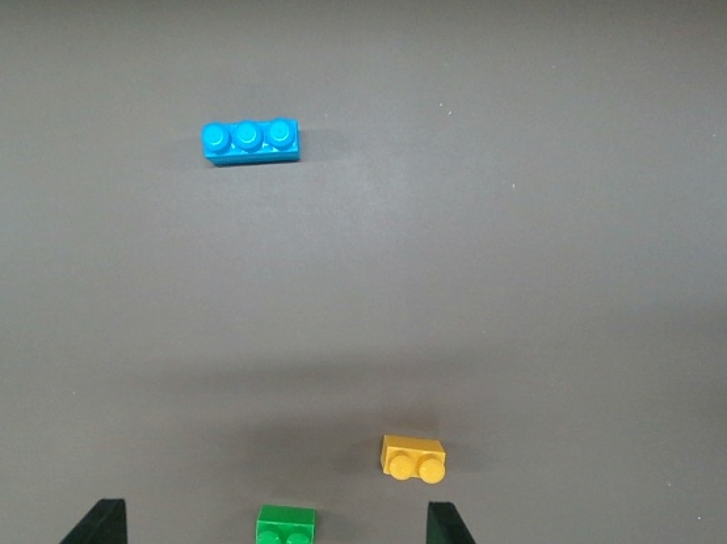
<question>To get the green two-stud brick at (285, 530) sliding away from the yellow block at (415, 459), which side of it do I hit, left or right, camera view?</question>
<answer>right</answer>
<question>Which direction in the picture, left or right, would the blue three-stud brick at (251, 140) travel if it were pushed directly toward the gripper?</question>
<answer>right</answer>
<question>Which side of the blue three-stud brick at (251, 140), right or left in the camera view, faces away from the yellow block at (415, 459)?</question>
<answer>left</answer>
